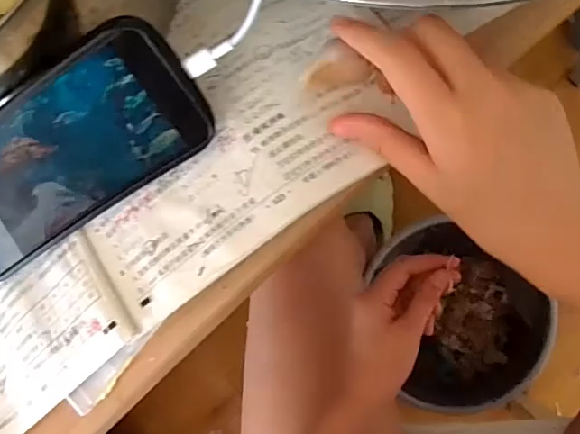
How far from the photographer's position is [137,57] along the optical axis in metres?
0.229

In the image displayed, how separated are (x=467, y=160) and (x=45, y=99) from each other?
0.186m

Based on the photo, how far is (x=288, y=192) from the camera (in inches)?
10.42

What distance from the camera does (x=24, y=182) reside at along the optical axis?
251 mm

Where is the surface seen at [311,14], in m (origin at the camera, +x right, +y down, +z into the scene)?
(0.010, -0.113, 0.296)

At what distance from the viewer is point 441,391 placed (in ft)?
2.515

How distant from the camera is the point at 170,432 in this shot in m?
1.069

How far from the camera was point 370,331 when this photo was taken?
420mm

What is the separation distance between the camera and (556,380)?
2.836ft

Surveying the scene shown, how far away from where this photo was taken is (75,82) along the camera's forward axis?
227mm

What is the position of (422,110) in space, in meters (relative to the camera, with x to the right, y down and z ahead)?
(0.055, -0.046, 0.227)

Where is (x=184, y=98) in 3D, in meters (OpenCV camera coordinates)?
(-0.049, -0.055, 0.249)

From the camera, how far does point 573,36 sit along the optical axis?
94.5cm
